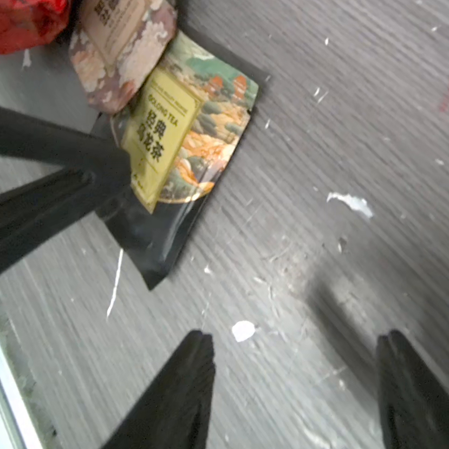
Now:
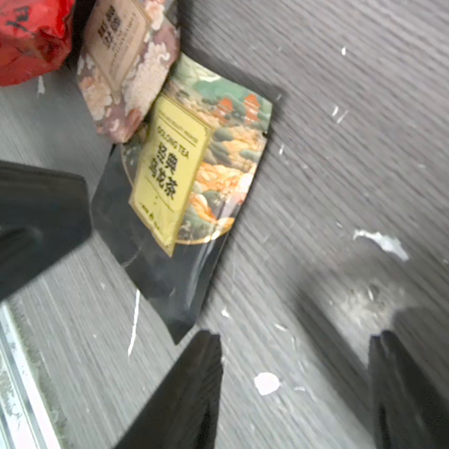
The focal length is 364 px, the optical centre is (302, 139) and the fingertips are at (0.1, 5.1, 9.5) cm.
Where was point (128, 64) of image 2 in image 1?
[125, 40]
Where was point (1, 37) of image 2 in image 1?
out of view
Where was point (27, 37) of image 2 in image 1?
[25, 9]
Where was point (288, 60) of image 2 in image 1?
[278, 46]
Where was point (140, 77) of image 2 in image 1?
[136, 52]
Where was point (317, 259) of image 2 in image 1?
[295, 219]
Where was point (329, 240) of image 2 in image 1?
[305, 202]
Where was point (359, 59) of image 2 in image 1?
[339, 49]
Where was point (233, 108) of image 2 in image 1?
[223, 86]
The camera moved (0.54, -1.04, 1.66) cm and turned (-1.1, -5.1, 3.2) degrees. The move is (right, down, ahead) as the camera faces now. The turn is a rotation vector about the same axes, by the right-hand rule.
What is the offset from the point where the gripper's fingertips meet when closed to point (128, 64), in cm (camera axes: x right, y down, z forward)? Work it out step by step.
Match in image 1: (125, 40)
Lens distortion: small
With the camera's turn undone = (125, 40) rotated by (1.1, 5.1, -3.2) degrees = (158, 45)
Parallax in x = 158 - 128 = 30 px
Pixels from centre = 158 - 302 = -144 px
Depth = (focal length * move right - pixels from centre * move ahead) / parallax = (364 * 0.54 - (-144) * 1.66) / 30 = (196.56 - (-239.04)) / 30 = 435.6 / 30 = 14.5 cm
Right of the camera: about -6.9 cm
Down from the camera: about -2.8 cm
From the fingertips = (right, down, depth) - fingertips = (-6.9, -2.8, 14.5) - (0.1, 5.1, 9.5) = (-7.0, -7.9, 5.0) cm
Between the fingers? no
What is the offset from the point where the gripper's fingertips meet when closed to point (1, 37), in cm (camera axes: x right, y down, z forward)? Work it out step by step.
Match in image 1: out of view, so can't triangulate
Depth: about 16.1 cm
Right of the camera: about -13.3 cm
Down from the camera: about -4.2 cm
From the fingertips = (right, down, depth) - fingertips = (-13.3, -4.2, 16.1) - (0.1, 5.1, 9.5) = (-13.4, -9.3, 6.6) cm
Between the fingers? no
